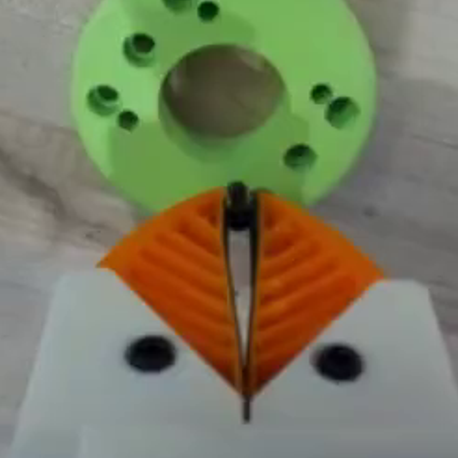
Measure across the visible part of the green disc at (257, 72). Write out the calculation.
Actual size ≈ 8.6 cm
Endpoints: (74, 79), (373, 68)
Apparent size = √((373 - 74)² + (79 - 68)²) = 299 px
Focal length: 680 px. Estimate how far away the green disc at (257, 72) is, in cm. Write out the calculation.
Depth = focal length · actual size / apparent size = 680 · 8.6 / 299 = 19.6 cm
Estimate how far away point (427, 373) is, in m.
0.13
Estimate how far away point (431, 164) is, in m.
0.23
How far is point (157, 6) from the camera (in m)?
0.19
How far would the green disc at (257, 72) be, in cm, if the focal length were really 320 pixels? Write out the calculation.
Depth = focal length · actual size / apparent size = 320 · 8.6 / 299 = 9.2 cm
